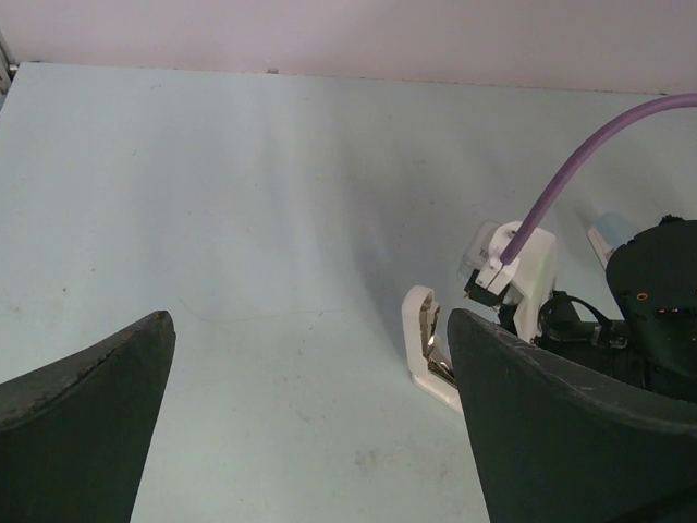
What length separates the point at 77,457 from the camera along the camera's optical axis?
0.085 m

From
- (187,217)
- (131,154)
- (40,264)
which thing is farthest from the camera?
(131,154)

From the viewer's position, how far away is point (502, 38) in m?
0.704

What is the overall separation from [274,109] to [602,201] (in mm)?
456

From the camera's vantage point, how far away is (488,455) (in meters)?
0.117

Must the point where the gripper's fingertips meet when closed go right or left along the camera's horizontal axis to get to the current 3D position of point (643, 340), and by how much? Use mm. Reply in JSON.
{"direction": "right", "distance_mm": 157}

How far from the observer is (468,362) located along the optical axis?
0.130 meters

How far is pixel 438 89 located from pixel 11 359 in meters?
0.646

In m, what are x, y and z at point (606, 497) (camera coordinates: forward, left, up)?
(0.071, -0.038, -0.035)

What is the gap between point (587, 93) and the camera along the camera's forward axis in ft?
2.596

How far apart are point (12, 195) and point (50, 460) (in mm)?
520

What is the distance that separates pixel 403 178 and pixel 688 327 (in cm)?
41.1

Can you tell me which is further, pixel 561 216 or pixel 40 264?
pixel 561 216

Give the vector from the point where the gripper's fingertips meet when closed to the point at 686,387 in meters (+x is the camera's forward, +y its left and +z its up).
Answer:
(0.096, -0.182, -0.045)

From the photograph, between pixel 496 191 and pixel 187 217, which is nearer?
pixel 187 217

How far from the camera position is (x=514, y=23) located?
0.685 m

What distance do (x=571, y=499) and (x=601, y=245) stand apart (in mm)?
568

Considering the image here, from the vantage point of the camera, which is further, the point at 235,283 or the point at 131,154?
the point at 131,154

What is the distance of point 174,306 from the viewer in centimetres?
44.2

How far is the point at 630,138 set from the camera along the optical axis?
73.5cm

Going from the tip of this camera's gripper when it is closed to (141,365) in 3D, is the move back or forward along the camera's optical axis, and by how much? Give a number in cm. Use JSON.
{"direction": "back", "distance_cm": 3.4}

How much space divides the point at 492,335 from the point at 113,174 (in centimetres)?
51.8

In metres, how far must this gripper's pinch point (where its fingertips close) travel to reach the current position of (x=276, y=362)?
0.297

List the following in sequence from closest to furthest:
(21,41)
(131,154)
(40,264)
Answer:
1. (40,264)
2. (131,154)
3. (21,41)

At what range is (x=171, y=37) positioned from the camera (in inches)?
24.27

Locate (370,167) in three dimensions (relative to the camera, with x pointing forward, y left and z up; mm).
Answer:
(599, -27, 120)

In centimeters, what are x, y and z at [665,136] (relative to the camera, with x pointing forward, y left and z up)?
(75.7, -49.3, 19.4)
